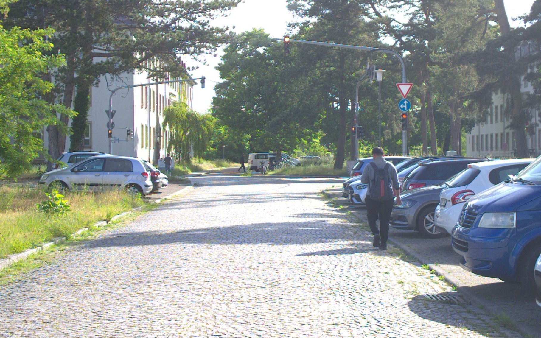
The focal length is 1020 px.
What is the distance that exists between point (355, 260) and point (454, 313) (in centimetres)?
449

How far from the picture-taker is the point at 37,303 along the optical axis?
11.1 meters

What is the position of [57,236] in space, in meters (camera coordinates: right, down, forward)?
(-3.81, 1.19, 18.30)

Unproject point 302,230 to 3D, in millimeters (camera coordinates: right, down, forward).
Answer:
(655, 1240, 20752)

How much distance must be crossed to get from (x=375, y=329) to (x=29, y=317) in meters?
3.41

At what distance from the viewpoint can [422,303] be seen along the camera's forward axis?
11.3 meters

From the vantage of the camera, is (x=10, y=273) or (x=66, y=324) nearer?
(x=66, y=324)

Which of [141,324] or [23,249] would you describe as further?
[23,249]

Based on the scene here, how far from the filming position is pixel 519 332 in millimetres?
9531

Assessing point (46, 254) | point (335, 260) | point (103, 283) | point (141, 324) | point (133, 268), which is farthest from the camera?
point (46, 254)

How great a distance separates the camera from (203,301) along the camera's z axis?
427 inches

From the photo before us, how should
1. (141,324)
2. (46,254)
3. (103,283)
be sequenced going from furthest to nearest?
(46,254)
(103,283)
(141,324)

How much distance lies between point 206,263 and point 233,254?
1.43 m

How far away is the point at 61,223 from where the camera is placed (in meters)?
20.3

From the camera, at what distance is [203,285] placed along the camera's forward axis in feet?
39.8

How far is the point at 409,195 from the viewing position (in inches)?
792

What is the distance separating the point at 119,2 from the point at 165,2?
555 cm

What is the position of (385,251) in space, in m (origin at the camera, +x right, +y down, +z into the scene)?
(1.93, 1.37, 17.08)

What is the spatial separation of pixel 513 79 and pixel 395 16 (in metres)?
37.6

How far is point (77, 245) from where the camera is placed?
59.6 feet

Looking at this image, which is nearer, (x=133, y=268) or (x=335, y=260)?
(x=133, y=268)

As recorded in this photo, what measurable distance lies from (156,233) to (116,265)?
6011 millimetres

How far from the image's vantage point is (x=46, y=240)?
56.8 feet
